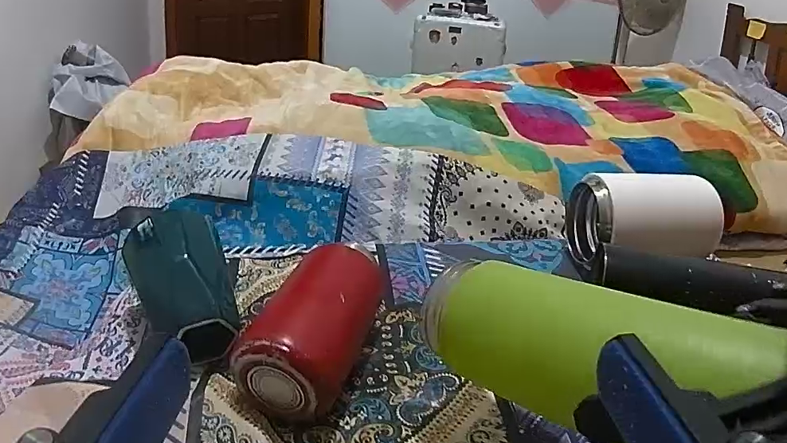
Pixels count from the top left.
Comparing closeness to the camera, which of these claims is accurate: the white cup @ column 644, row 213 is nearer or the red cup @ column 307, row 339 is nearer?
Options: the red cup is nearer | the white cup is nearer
the red cup is nearer
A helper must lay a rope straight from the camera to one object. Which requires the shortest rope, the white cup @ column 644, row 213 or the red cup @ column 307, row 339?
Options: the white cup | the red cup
the red cup
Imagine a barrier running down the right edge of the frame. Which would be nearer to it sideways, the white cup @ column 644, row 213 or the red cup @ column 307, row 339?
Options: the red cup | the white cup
the white cup
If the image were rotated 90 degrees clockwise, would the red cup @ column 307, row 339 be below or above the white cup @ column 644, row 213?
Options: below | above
above
